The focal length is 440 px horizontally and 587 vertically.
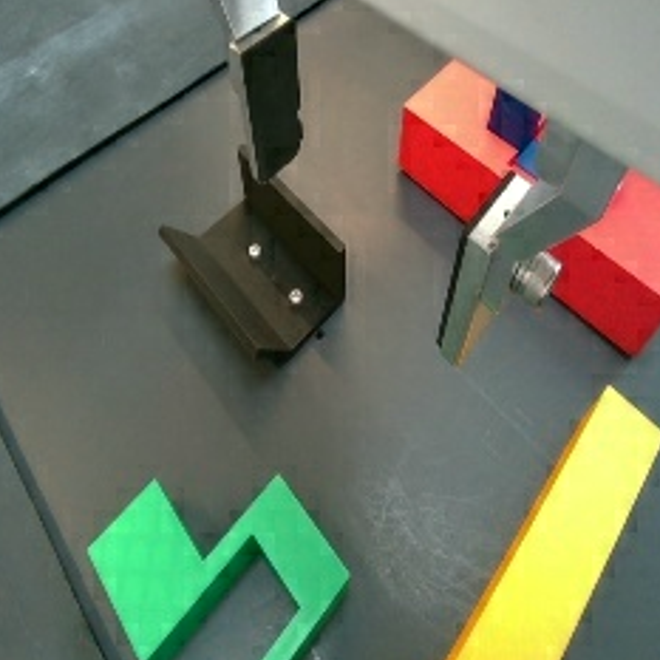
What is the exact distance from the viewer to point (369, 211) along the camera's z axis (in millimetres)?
397

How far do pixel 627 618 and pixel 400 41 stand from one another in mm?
467

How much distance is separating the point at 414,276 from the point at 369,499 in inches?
5.76

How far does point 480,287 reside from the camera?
0.385 feet

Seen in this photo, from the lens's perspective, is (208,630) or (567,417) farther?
(567,417)

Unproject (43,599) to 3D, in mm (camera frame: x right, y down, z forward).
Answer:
(-162, 114, 250)

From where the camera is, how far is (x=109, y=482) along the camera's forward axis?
295 millimetres

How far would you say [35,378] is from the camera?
0.329 m

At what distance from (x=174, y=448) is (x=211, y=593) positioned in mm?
85

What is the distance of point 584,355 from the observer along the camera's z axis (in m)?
0.330

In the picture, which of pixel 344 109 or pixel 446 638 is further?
pixel 344 109

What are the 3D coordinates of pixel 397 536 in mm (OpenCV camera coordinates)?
(43, 98, 277)

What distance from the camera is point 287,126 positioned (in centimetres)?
17.4

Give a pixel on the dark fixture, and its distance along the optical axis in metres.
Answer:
(259,273), 0.360 metres

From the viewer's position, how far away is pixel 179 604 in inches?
9.24

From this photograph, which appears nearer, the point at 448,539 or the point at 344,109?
the point at 448,539

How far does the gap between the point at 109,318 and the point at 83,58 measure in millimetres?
213

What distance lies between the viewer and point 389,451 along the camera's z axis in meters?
0.301
